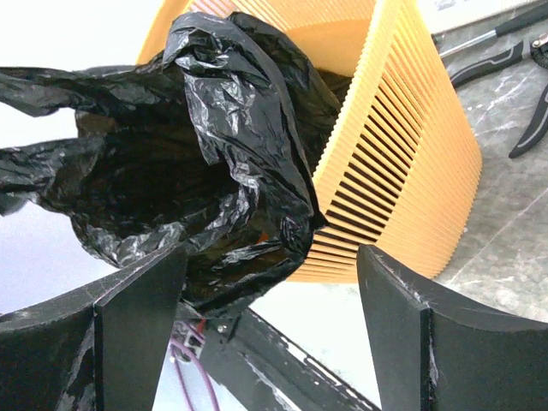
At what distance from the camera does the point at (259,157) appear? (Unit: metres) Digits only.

0.128

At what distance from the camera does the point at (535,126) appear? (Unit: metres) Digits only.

0.369

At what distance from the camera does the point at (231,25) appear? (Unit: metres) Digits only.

0.136

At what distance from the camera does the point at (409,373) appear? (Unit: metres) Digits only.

0.085

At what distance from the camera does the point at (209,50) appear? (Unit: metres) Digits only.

0.131

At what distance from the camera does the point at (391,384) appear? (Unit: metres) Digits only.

0.100

